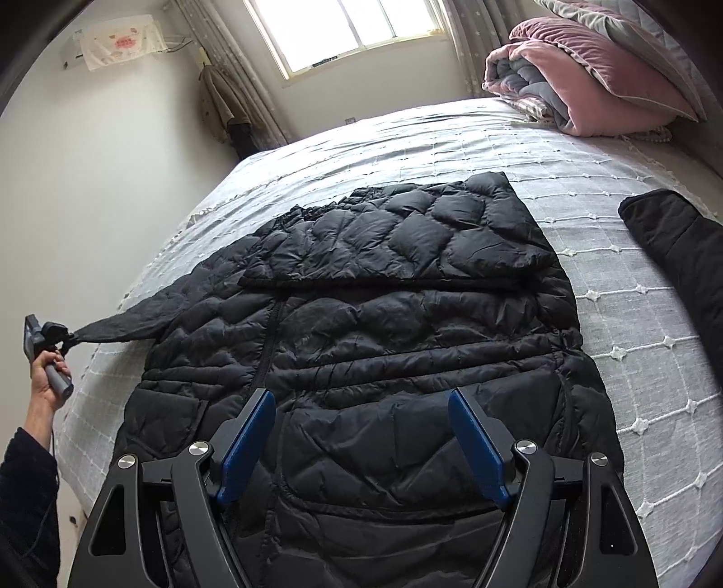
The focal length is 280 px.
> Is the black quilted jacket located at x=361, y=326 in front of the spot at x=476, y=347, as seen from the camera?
no
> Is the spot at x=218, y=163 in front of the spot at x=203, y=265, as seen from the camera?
no
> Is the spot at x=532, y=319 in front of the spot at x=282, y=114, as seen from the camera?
yes
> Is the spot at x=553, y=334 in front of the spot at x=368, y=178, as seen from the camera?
yes
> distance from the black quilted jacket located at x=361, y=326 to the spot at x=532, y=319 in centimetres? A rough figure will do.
16
